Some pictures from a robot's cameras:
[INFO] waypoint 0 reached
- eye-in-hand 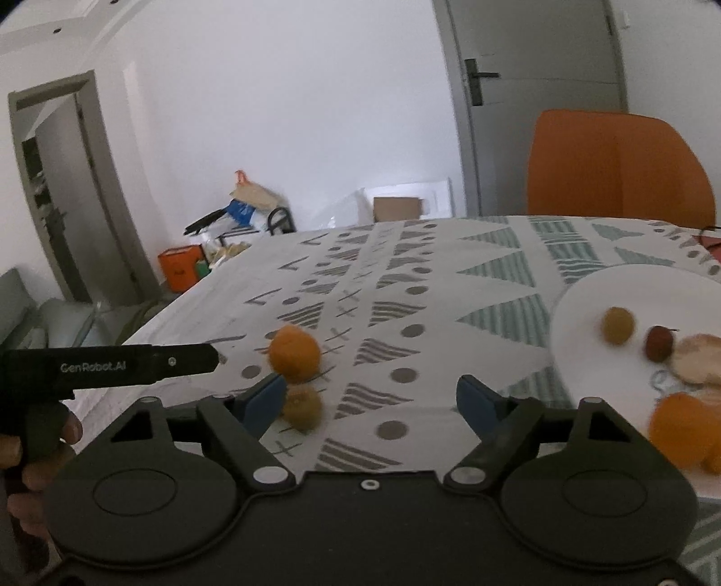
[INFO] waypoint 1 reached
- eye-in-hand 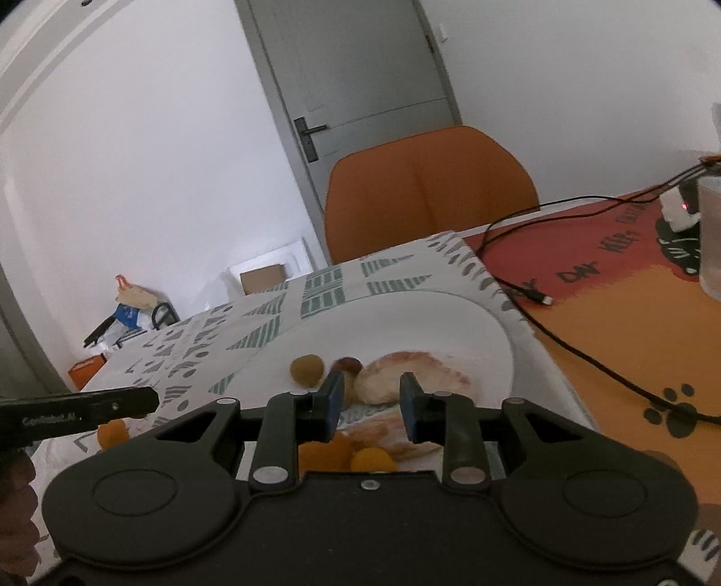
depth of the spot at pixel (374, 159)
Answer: 0.73 m
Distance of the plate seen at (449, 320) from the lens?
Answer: 0.25 m
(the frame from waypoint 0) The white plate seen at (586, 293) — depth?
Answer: 0.20 m
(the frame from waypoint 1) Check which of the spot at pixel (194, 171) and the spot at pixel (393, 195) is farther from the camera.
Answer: the spot at pixel (194, 171)
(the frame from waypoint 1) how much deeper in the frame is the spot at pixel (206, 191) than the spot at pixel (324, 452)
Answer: 1.39 m
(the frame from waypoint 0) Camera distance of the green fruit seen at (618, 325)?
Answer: 0.18 m
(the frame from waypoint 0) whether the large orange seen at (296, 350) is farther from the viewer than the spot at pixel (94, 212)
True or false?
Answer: false
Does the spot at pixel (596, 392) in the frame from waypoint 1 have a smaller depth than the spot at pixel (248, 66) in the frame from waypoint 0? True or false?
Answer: true
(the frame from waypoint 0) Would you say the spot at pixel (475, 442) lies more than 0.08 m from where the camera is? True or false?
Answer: true
